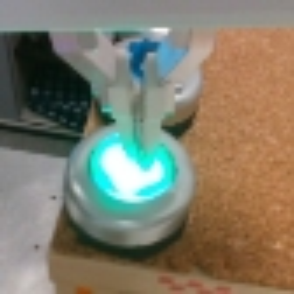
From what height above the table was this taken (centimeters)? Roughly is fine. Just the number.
19

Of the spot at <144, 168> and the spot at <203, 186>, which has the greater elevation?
spot at <144, 168>

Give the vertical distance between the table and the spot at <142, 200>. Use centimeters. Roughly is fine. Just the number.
4

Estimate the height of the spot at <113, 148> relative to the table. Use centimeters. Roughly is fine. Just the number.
4

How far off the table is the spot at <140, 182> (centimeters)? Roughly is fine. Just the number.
4

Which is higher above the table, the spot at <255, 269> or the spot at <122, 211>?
spot at <122, 211>

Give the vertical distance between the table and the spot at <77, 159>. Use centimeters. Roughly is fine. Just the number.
3

